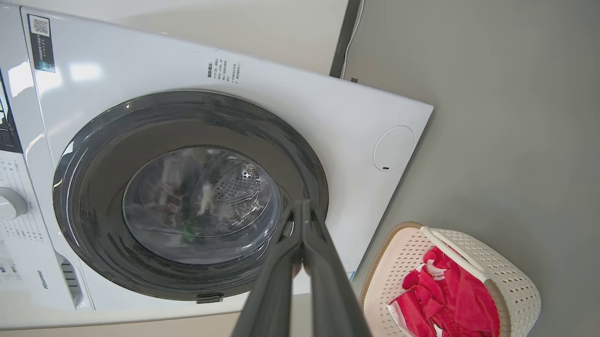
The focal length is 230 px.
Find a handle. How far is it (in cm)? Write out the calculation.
Location: (442, 242)
Endpoints: (422, 226), (487, 279)
Span in the image = √((487 - 422)² + (279 - 226)²) = 84 px
True span ≈ 10.7 cm
Depth = focal length · true span / span in the image = 230 · 10.7 / 84 = 29.3 cm
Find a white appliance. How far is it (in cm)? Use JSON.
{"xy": [169, 134], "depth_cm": 33.8}
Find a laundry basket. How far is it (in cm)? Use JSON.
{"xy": [411, 239], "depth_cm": 41.1}
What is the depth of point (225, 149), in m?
0.377
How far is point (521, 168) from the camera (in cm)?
32.9
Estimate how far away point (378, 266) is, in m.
0.453
